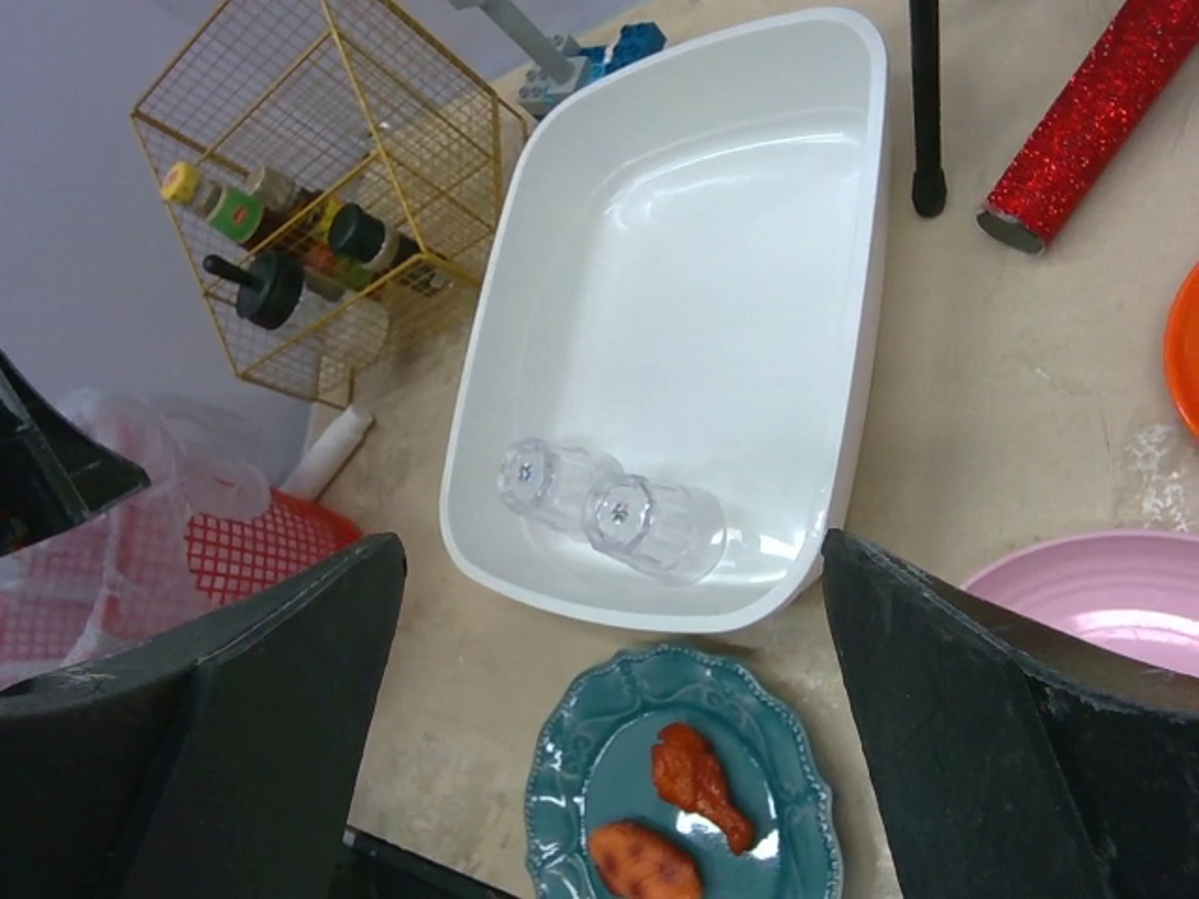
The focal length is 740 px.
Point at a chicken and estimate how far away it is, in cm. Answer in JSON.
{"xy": [688, 776], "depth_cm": 39.1}
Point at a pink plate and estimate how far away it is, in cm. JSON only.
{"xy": [1113, 589], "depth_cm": 31.9}
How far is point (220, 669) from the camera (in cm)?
8.2
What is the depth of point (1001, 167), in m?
0.403
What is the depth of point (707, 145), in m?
0.525
